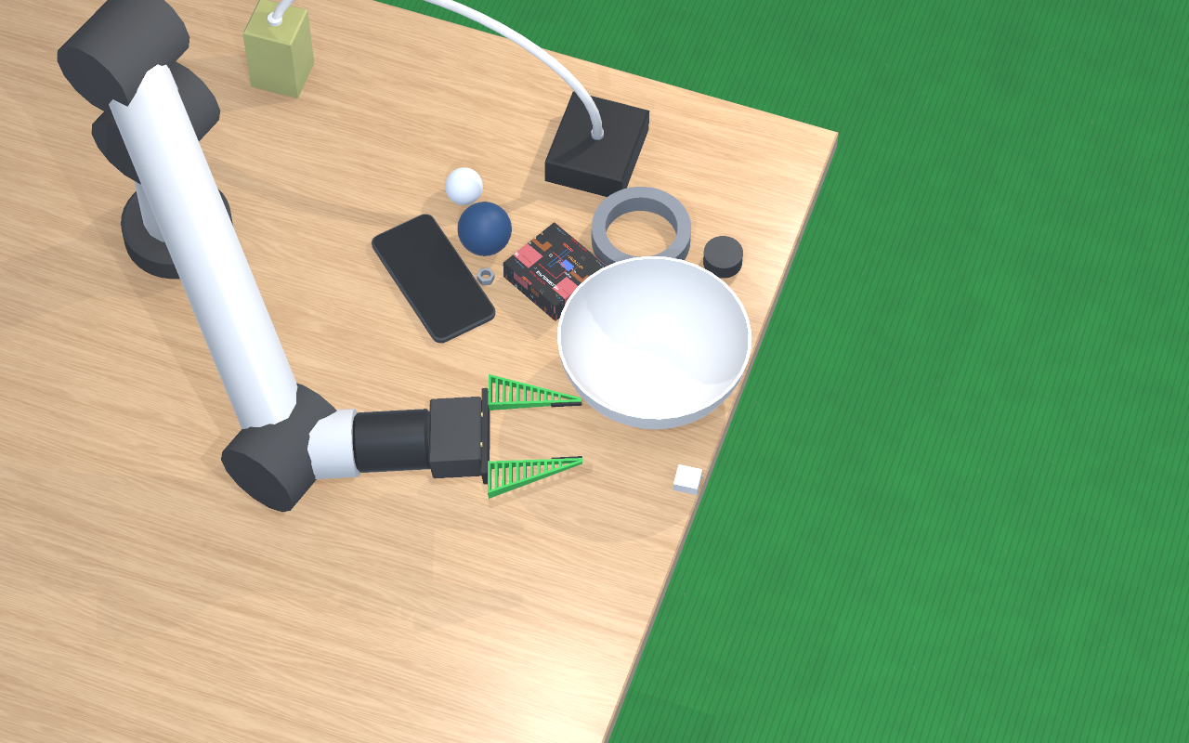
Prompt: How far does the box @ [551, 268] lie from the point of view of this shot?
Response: 2.87 m or so.

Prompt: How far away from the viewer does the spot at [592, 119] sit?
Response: About 2.90 m.

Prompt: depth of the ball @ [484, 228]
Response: Somewhere near 2.86 m.

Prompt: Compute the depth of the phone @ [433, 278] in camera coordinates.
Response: That's 2.88 m.

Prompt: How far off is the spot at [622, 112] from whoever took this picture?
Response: Around 2.96 m.

